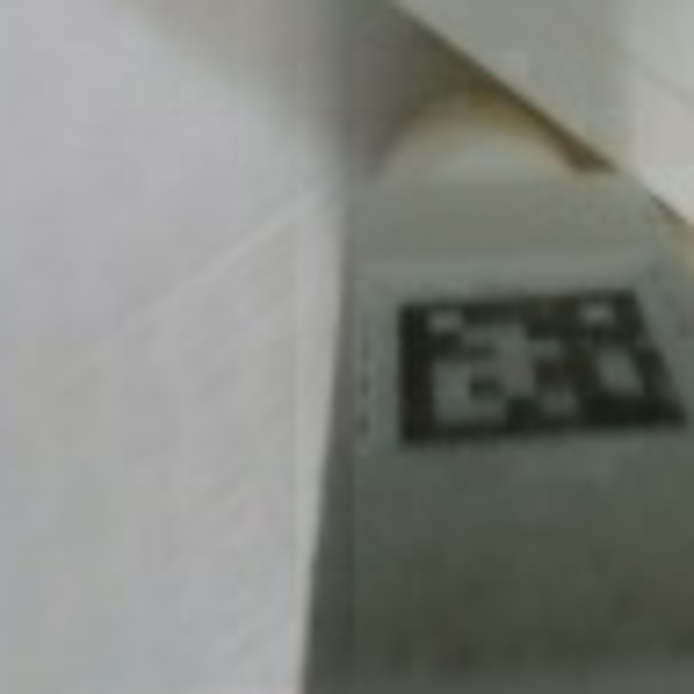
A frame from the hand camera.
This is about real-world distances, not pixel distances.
direct distance the spot at pixel [675, 191]–the spot at pixel [46, 415] = 8.0 cm
the spot at pixel [97, 610] vs the spot at pixel [618, 191] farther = the spot at pixel [97, 610]
the spot at pixel [292, 10] camera depth = 14.1 cm
front-most of the spot at pixel [675, 191], the spot at pixel [18, 314] = the spot at pixel [675, 191]
depth reading for the spot at pixel [46, 415] = 14.9 cm
